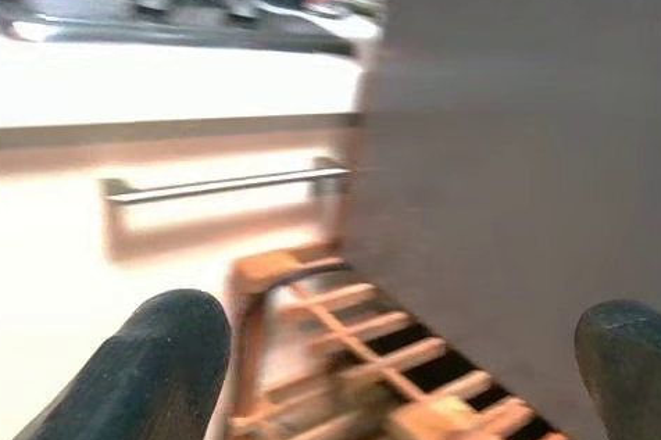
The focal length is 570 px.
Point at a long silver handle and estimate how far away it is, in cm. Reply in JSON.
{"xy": [121, 192], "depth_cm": 39.0}
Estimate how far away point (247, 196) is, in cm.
45.7
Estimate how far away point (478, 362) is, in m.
0.436
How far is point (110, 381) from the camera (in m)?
0.067
